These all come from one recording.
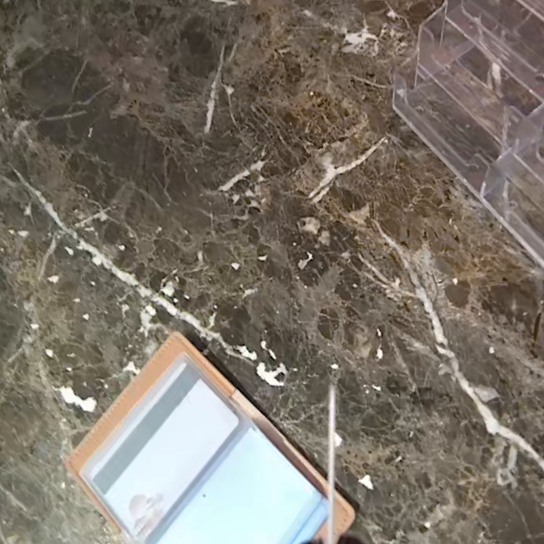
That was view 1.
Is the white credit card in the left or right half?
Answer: Left.
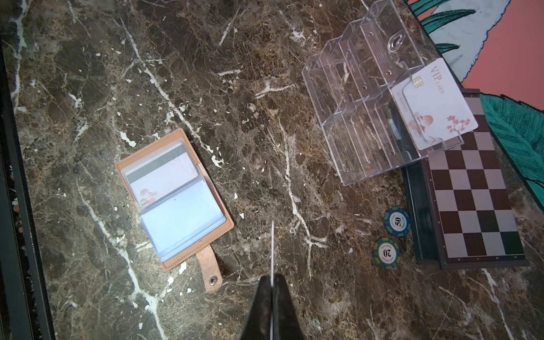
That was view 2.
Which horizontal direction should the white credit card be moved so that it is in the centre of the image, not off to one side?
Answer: Left.
